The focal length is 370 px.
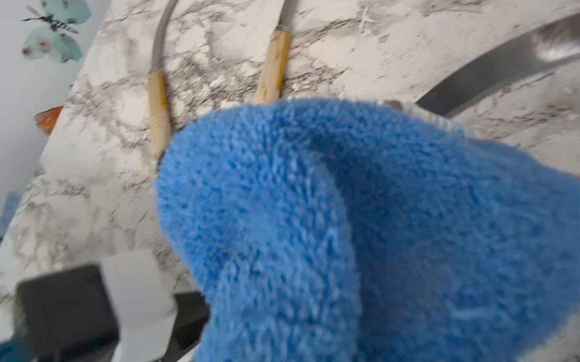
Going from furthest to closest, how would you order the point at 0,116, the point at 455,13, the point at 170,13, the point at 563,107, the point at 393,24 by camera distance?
the point at 0,116 → the point at 170,13 → the point at 393,24 → the point at 455,13 → the point at 563,107

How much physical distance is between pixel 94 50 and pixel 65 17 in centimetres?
9.8

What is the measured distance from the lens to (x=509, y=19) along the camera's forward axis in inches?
11.12

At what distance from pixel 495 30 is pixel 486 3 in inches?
1.03

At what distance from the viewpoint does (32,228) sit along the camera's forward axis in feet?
1.803

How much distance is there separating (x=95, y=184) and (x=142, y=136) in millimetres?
94

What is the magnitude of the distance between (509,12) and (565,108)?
86 millimetres

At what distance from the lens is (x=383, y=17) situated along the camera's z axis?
34.1cm

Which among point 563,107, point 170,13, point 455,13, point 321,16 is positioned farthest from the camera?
point 170,13

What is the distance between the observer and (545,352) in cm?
22.9

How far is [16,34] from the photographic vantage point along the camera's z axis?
585 mm

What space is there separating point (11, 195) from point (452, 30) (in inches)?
27.87

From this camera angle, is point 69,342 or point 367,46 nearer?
point 69,342

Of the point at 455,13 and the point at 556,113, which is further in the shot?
the point at 455,13

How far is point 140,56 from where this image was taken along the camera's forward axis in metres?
0.534

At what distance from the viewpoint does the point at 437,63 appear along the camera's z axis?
304 millimetres

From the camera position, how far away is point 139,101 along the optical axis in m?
0.506

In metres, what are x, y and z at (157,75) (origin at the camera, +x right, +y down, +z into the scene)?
(-0.173, -0.131, 0.474)

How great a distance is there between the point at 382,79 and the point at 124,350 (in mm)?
277

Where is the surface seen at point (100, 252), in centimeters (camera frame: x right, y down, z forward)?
(-23.0, 7.9, 46.0)

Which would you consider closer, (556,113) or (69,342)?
(69,342)

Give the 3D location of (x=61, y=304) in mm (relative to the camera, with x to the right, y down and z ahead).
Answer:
(-70, 34, 117)

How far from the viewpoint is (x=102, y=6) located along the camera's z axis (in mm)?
679
